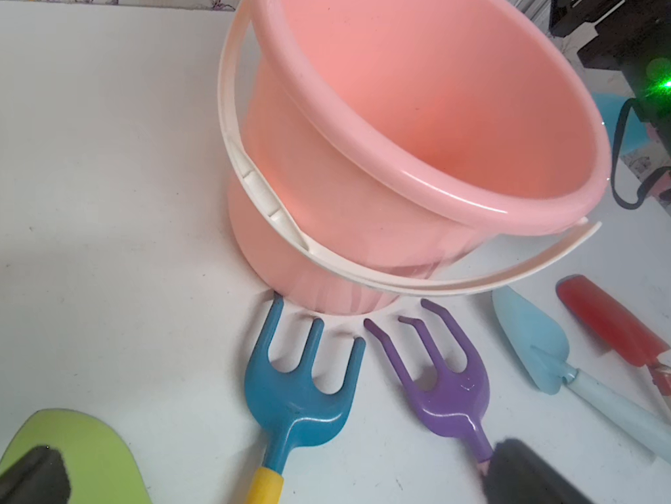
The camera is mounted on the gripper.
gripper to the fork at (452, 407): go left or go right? right
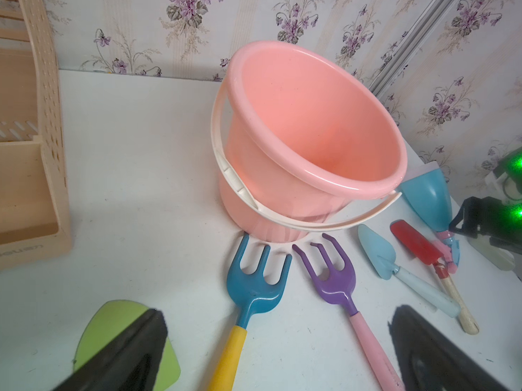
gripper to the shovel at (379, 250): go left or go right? right
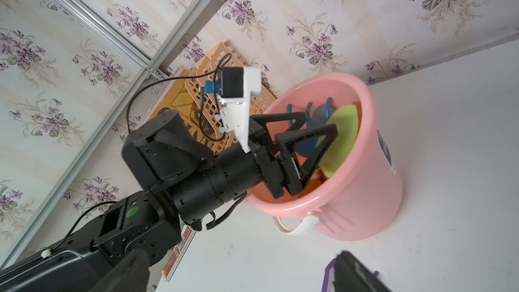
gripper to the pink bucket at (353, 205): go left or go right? right
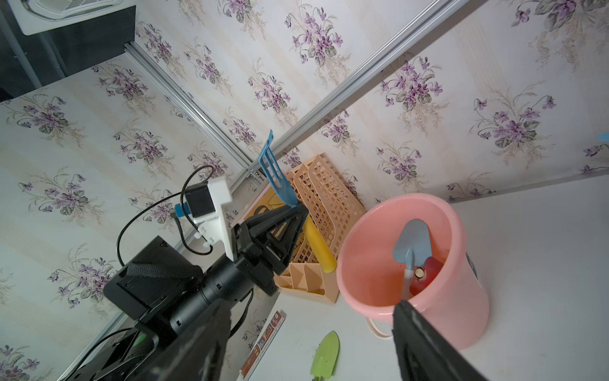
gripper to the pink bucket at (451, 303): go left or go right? right
